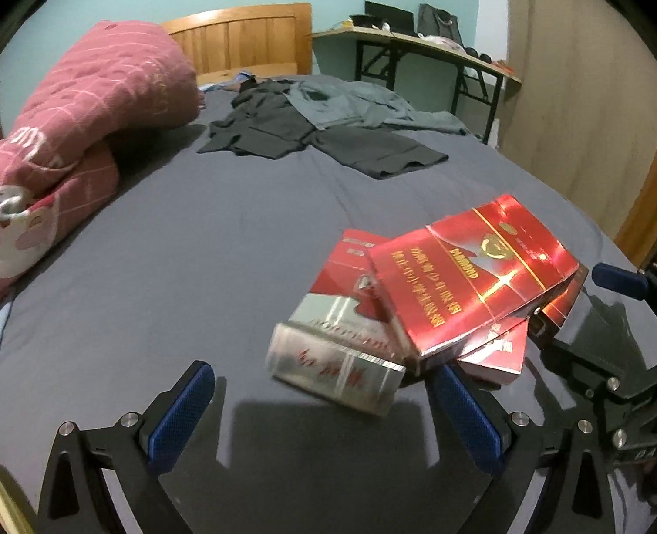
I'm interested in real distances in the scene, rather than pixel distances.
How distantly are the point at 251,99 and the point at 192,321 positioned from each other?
1.628 feet

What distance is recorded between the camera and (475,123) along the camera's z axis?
179.4cm

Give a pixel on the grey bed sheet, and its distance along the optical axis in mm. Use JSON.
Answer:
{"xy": [190, 258], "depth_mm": 202}

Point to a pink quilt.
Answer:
[69, 131]

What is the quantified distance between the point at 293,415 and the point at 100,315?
17.1 centimetres

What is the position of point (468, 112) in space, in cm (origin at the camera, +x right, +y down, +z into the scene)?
(114.1, -129.9, 180.1)

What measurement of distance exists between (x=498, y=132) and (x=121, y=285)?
235.3 cm

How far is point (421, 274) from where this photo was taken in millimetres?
120

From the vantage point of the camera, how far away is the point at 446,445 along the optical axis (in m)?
0.106

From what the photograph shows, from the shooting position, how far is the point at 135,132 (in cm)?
35.4

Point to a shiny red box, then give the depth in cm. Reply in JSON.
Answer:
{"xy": [473, 279], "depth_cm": 11.1}

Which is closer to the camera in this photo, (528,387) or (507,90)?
(528,387)

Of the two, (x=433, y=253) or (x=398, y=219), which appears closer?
(x=433, y=253)

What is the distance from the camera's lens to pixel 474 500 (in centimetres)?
8.2

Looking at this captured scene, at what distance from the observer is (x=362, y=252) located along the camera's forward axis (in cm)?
16.4

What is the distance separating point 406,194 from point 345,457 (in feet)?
0.794

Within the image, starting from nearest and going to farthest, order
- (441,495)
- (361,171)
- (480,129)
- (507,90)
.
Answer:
(441,495), (361,171), (507,90), (480,129)

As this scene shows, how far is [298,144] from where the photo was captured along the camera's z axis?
0.347 metres

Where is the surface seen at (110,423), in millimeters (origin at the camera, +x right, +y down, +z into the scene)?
(-131, 90, 104)

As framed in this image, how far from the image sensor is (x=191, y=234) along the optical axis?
0.738 feet
